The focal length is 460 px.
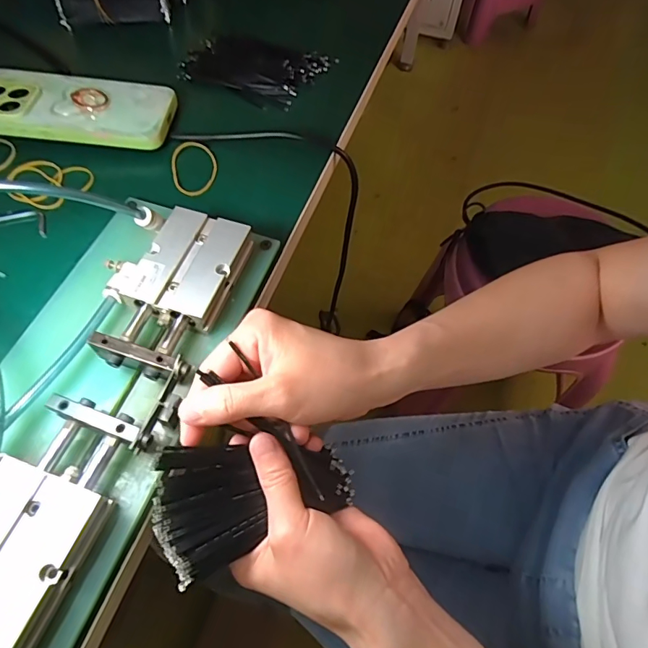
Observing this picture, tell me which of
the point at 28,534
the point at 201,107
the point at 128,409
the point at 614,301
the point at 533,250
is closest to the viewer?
the point at 28,534

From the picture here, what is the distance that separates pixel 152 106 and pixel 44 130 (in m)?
0.08

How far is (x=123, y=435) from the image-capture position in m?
0.23

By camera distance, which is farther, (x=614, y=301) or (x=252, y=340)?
(x=614, y=301)

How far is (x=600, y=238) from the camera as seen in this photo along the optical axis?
65.8 cm

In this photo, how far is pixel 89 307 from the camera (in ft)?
0.91

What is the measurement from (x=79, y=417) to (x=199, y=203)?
0.19 m

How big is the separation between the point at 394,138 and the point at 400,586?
1.36 metres

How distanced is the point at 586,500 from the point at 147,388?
35.7cm

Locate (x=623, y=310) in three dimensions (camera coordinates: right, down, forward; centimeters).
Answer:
(19.6, -0.8, 30.5)

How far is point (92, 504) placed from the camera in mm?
211

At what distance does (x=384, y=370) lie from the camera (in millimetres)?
249

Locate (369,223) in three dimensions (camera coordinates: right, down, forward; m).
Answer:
(0.124, -0.276, 1.280)

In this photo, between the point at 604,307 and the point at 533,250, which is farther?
the point at 533,250

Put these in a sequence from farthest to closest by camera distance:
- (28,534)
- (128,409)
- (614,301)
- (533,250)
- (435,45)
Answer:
(435,45), (533,250), (614,301), (128,409), (28,534)

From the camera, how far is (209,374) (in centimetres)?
24.1

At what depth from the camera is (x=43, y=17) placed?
0.47 meters

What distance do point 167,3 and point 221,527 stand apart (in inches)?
19.60

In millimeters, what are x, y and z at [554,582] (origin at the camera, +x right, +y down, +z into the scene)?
(180, 202, 355)

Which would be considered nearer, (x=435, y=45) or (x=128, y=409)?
(x=128, y=409)

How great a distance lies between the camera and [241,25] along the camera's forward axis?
2.068 ft

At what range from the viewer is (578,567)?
35.0 centimetres

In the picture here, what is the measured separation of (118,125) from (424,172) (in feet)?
3.84
